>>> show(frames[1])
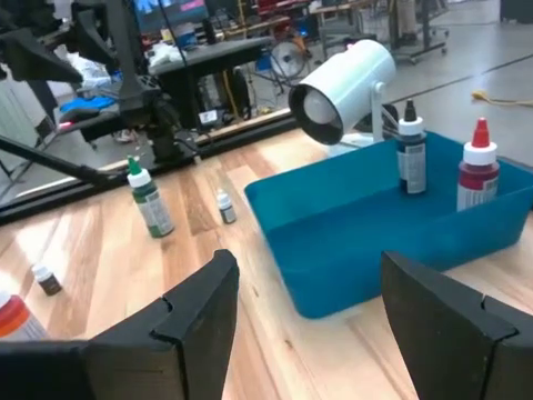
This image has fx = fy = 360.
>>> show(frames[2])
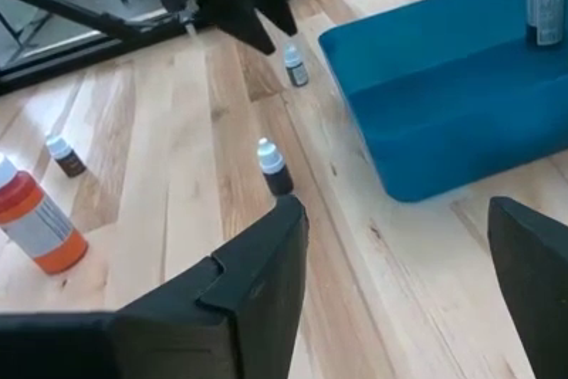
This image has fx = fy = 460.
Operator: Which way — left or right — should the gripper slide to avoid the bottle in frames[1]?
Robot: left
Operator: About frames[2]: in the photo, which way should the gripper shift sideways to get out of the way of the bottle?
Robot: right
